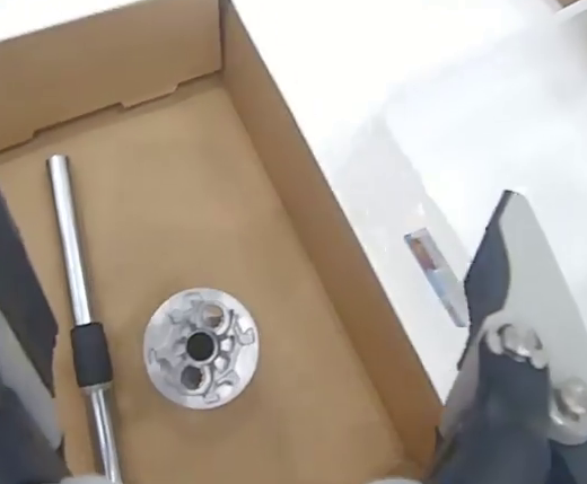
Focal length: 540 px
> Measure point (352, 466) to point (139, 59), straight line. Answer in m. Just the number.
0.285
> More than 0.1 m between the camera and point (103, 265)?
yep
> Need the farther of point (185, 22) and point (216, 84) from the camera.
point (216, 84)
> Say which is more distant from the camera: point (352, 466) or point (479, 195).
point (479, 195)
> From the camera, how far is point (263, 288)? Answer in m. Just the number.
0.359
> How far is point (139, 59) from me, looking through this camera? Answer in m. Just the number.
0.320
